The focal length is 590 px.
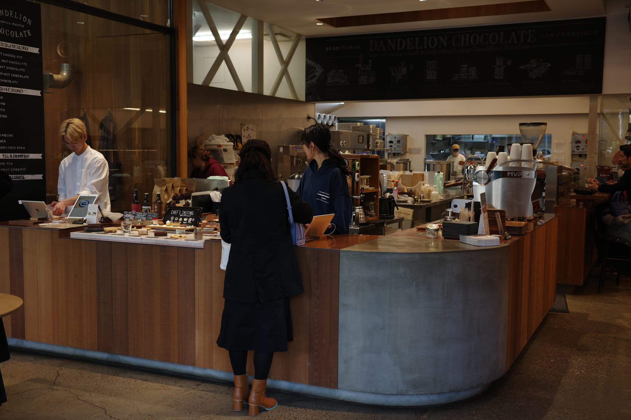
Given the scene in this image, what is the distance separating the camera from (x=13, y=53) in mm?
4754

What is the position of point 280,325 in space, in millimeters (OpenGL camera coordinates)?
(-191, -627, -3217)

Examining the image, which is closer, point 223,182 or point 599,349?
point 599,349

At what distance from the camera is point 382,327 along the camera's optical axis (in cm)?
325

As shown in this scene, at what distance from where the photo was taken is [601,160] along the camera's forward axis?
8.49m

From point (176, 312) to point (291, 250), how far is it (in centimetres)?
101

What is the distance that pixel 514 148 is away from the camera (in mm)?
4379

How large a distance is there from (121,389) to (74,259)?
38.3 inches

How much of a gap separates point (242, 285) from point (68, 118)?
3.31 m

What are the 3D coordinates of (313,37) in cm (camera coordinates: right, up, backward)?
(-3, 276, -951)

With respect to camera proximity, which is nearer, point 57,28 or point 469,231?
point 469,231

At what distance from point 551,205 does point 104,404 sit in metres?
4.77

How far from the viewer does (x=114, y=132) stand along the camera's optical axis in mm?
6191

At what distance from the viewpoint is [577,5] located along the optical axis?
7.19 meters

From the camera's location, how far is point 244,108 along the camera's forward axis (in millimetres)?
8648

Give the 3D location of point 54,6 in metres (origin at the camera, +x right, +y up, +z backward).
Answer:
(-2.32, 1.81, -5.27)

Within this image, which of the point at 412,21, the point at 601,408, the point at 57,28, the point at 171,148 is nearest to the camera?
the point at 601,408

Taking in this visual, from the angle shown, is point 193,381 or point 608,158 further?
point 608,158

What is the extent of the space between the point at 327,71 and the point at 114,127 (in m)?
4.21

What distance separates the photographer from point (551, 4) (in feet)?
23.4

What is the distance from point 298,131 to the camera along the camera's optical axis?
10.0 m

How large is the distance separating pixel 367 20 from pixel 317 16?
869mm

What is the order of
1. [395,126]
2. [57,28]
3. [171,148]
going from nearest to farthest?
[57,28] → [171,148] → [395,126]
